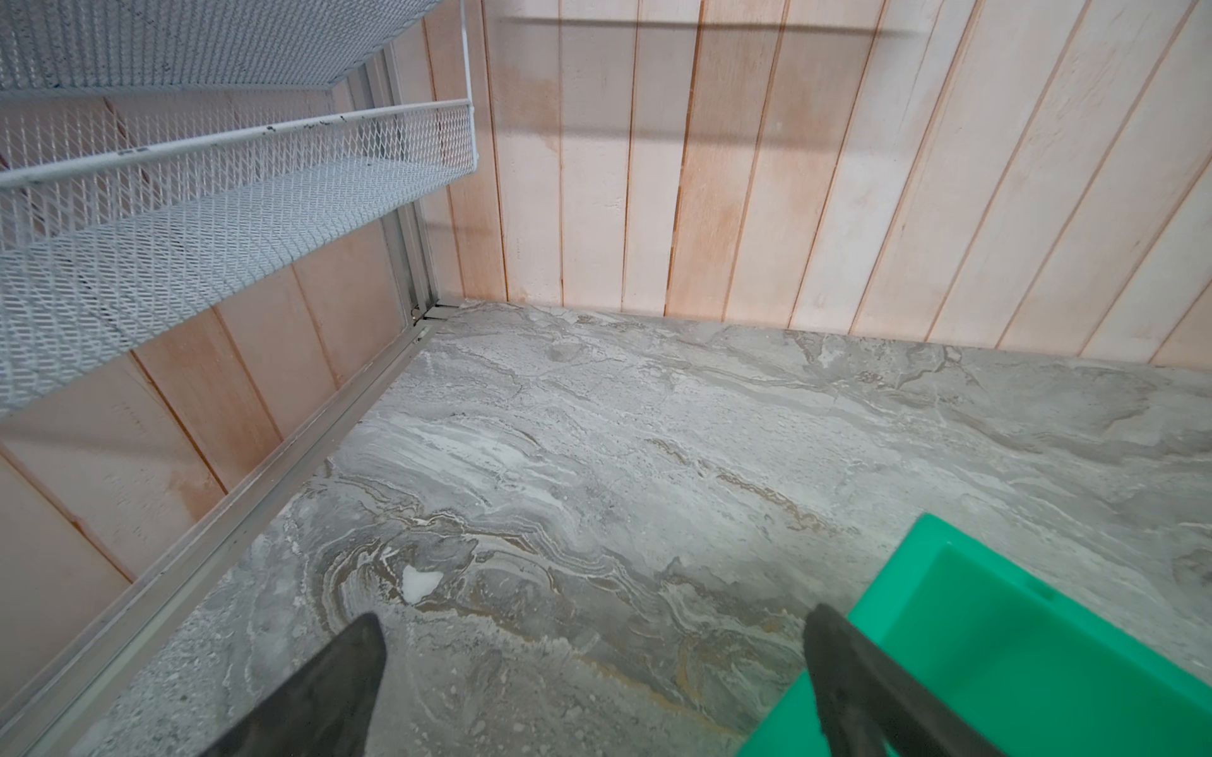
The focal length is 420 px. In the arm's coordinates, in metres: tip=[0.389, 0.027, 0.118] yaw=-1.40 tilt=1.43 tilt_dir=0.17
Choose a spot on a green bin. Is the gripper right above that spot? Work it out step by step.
Green bin: pixel (1033, 668)
Spot straight below the gripper: below the picture
Gap right in the picture ≈ 0.146 m
Gap up in the picture ≈ 0.015 m
Picture right, in the arm's axes = (cos(yaw), sin(yaw)) = (cos(-1.40), sin(-1.40)) = (0.170, -0.985)
Picture up, in the arm's axes = (-sin(yaw), cos(yaw)) = (0.985, 0.170)
Move = gap right * picture right + gap up * picture up = 0.146 * (0.170, -0.985) + 0.015 * (0.985, 0.170) = (0.040, -0.141) m
Goal = tip + move = (0.389, 0.027) + (0.040, -0.141) = (0.429, -0.114) m
Length of the move = sqrt(0.040^2 + (-0.141)^2) = 0.147 m
Lined up (within 0.02 m)? 0.147 >= 0.02, so no
